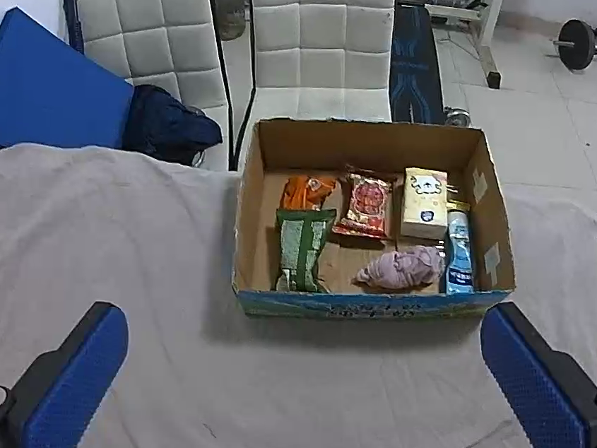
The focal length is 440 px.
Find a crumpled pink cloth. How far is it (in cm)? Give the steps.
Location: (400, 267)
Endpoints: (352, 279), (445, 262)
Size in pixels = √((445 - 352)² + (279 - 262)²) = 95 px
Physical size ≈ 12.5 cm
Distance = focal length × physical size / size in pixels = 440 × 12.5 / 95 = 57.9 cm
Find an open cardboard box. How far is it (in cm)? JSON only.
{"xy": [374, 304], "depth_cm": 47.3}
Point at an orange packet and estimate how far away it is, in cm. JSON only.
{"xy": [308, 190], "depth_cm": 60.2}
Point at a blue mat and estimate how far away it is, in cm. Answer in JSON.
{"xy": [37, 93], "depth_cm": 79.3}
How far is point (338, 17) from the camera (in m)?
1.094
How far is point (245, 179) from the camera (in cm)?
54.6
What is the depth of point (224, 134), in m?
1.157
